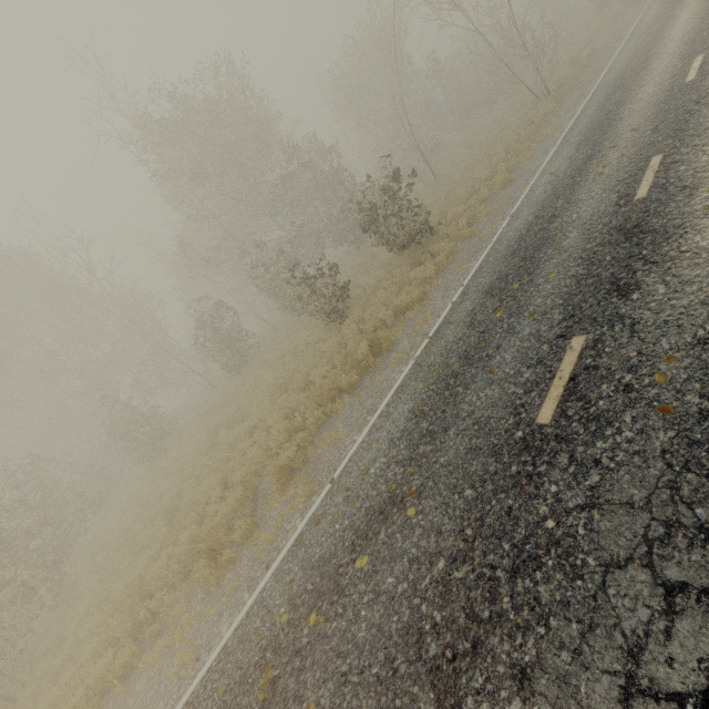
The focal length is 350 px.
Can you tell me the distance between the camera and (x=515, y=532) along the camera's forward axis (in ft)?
11.9

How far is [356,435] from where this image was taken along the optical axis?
7.65 metres

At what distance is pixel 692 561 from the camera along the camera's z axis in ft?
8.61

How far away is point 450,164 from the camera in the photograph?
78.7 feet

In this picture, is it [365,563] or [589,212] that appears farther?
[589,212]

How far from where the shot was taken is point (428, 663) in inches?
131

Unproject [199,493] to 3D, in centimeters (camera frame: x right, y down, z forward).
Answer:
(-505, 455, 1159)

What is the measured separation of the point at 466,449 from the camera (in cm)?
489

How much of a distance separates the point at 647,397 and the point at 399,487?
3253 mm

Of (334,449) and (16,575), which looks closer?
(334,449)

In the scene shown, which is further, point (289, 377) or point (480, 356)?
point (289, 377)

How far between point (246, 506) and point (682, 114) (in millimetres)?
13110

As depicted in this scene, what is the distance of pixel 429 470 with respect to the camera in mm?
5102

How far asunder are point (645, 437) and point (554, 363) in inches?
63.1

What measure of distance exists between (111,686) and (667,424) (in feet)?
35.4

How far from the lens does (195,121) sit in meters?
19.2

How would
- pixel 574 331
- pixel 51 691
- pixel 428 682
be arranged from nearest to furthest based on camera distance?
pixel 428 682 < pixel 574 331 < pixel 51 691

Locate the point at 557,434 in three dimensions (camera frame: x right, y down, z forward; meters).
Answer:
(2.35, 0.93, 4.09)

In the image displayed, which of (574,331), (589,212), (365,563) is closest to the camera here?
(365,563)

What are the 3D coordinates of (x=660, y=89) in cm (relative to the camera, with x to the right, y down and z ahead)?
(788, -682, 912)

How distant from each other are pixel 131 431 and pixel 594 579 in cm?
2268

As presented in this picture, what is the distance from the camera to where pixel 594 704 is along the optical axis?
8.04 feet

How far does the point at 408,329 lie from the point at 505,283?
3.04 metres
